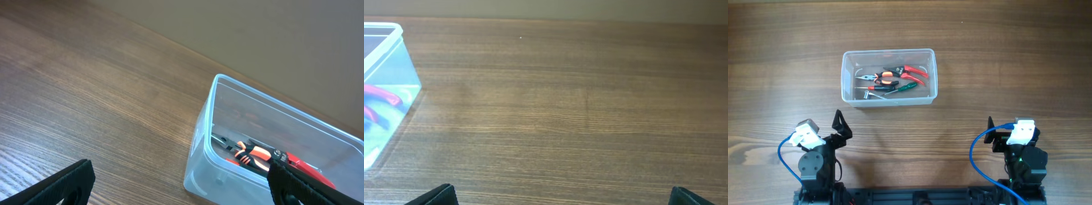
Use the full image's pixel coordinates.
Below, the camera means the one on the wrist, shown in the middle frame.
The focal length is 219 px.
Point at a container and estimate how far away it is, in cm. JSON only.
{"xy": [409, 66], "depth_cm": 31.3}
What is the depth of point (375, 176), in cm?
24.2
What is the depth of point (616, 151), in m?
0.280
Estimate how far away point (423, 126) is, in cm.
29.7
